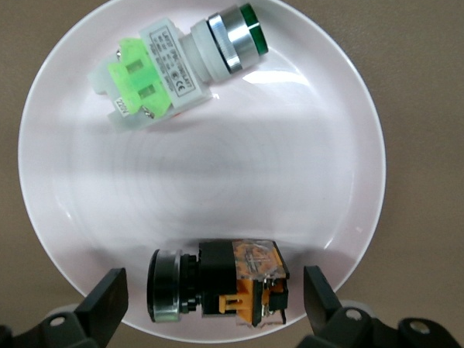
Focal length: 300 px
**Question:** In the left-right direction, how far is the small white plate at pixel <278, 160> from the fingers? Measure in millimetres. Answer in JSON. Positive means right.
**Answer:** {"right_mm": 34}

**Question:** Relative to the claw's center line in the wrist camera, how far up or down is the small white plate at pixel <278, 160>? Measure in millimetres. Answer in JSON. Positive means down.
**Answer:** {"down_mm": -61}

